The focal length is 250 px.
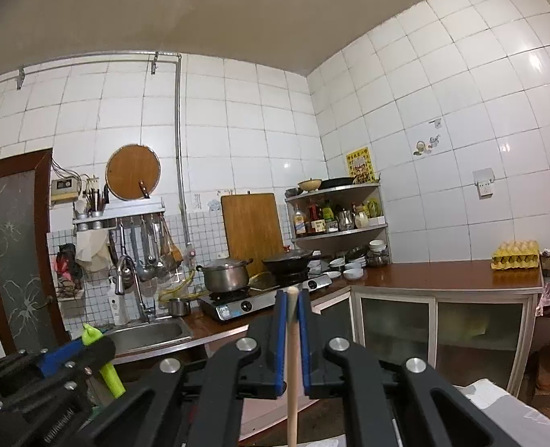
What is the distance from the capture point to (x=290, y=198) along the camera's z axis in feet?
6.336

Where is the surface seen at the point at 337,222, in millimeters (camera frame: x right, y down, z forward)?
(467, -7, 1831)

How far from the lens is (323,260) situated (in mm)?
2022

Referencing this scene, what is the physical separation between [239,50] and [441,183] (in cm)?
192.2

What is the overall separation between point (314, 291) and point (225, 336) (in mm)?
598

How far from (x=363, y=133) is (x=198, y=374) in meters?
2.111

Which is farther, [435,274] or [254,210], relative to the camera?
[254,210]

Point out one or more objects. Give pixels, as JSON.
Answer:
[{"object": "pale wooden chopstick", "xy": [292, 390]}]

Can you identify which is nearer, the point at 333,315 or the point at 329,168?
the point at 333,315

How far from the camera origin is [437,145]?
4.466 feet

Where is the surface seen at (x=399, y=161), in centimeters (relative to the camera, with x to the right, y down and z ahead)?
(91.0, -46.5, 163.9)

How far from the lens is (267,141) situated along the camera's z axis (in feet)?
6.436

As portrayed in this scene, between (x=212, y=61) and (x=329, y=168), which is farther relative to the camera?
(x=329, y=168)

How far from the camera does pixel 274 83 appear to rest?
6.866 feet

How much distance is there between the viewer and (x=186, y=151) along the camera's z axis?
1.594m

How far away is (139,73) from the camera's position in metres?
1.421

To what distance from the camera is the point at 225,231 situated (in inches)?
66.04

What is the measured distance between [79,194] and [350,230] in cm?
183.2
